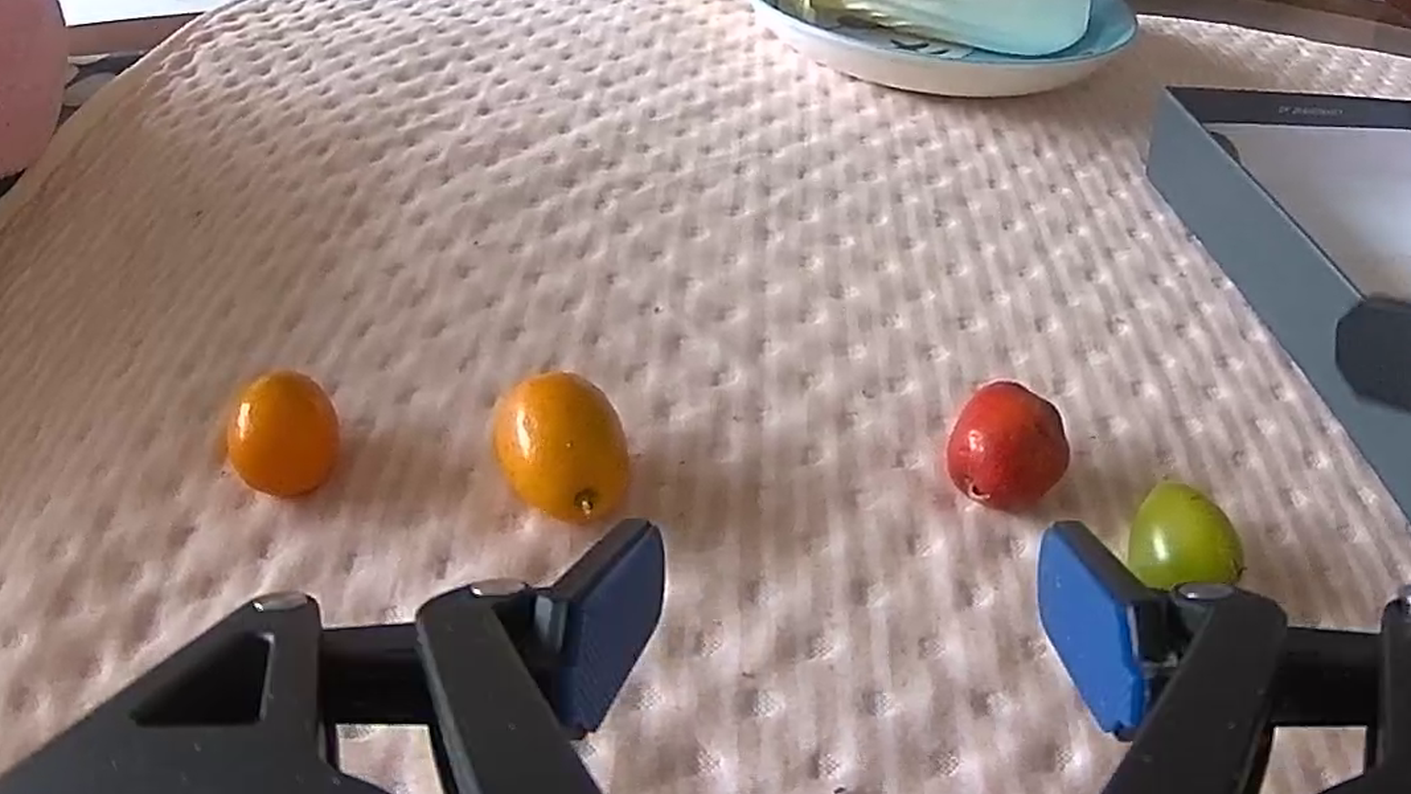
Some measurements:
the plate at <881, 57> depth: 0.422 m
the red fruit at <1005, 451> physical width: 0.031 m
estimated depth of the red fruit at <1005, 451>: 0.240 m
